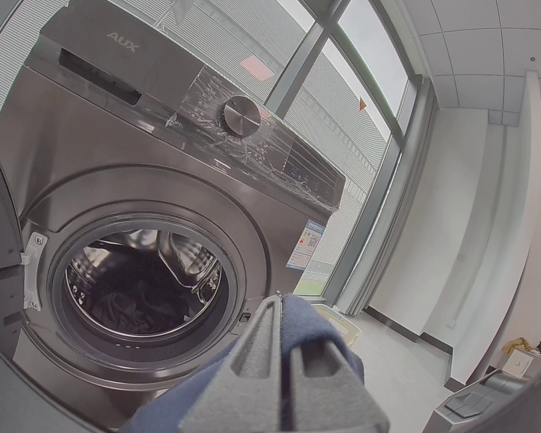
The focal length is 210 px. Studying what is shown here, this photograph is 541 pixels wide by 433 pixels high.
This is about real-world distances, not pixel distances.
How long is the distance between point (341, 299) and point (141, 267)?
1944 mm

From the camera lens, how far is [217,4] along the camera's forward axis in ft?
2.438

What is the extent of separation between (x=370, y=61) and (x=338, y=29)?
19.83 inches

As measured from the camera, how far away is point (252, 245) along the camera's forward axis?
0.372 meters

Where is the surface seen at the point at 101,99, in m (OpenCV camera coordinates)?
(-0.200, -0.129, 0.179)

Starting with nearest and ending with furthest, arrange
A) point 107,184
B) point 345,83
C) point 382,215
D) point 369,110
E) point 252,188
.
point 107,184 → point 252,188 → point 345,83 → point 369,110 → point 382,215

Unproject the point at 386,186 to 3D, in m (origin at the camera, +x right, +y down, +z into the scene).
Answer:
(1.176, -0.283, 1.923)

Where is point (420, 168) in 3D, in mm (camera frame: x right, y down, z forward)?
(1750, -515, 2044)

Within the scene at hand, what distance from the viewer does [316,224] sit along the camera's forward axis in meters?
0.443

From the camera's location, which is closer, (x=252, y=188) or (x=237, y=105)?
(x=237, y=105)

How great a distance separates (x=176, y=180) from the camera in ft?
0.876

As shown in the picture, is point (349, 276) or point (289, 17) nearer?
point (289, 17)

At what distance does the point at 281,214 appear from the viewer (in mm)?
379

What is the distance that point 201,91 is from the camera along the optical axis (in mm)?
235

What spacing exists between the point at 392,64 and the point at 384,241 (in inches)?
73.55

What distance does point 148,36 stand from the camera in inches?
6.94

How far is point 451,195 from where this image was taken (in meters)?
1.872

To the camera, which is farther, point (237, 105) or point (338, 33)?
point (338, 33)

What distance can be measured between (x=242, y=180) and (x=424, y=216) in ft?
8.266

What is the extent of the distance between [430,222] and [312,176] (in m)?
2.373

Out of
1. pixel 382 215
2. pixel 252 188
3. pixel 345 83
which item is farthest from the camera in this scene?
pixel 382 215

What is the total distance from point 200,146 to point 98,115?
0.443 ft

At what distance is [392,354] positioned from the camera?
1433 millimetres
